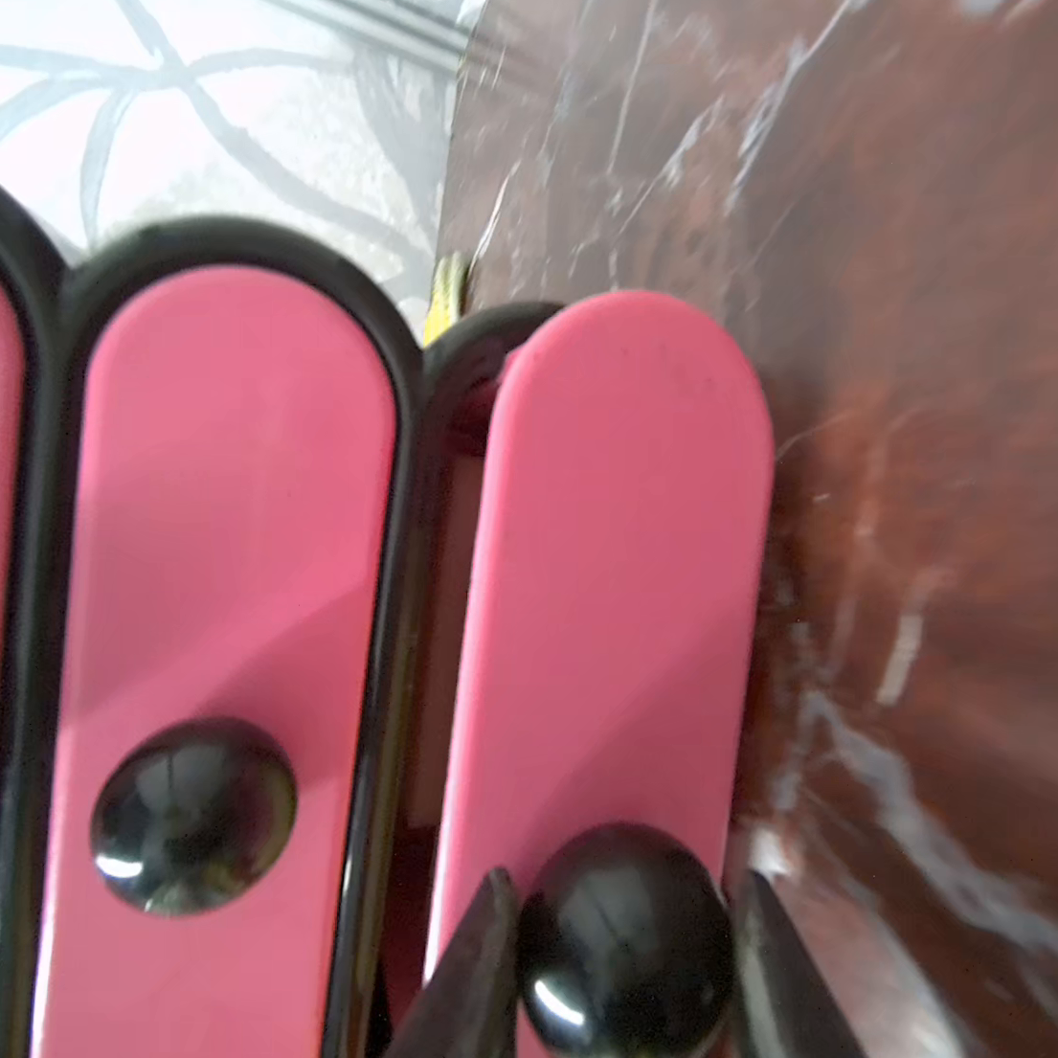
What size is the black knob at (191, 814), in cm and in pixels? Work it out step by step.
Actual size ≈ 2.8 cm
Endpoints: (131, 754), (257, 880)
Size in pixels = √((257 − 131)² + (880 − 754)²) = 178 px
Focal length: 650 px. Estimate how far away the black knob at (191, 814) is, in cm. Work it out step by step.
Distance = focal length × actual size ÷ size in pixels = 650 × 2.8 ÷ 178 = 10.2 cm
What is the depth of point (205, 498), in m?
0.12
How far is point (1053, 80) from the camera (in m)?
0.09
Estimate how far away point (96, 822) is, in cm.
10.3
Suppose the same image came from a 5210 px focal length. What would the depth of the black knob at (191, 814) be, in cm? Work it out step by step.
Distance = focal length × actual size ÷ size in pixels = 5210 × 2.8 ÷ 178 = 82.0 cm
